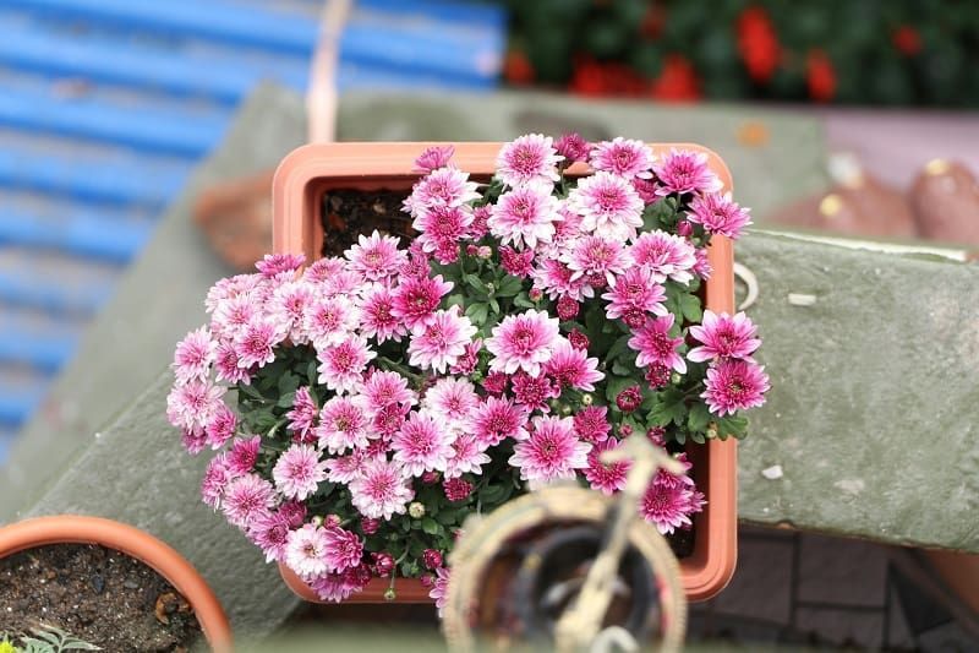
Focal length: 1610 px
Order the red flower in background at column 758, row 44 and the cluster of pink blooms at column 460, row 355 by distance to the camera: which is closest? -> Should be the cluster of pink blooms.
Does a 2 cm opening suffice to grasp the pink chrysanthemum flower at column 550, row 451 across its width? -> no
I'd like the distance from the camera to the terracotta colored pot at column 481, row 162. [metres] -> I'd say 1.02 m.
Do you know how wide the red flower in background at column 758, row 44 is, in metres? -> It measures about 0.04 m.
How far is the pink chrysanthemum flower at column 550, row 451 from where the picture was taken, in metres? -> Around 0.91 m.
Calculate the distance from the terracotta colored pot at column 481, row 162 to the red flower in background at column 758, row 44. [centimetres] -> About 75 cm, straight-line.
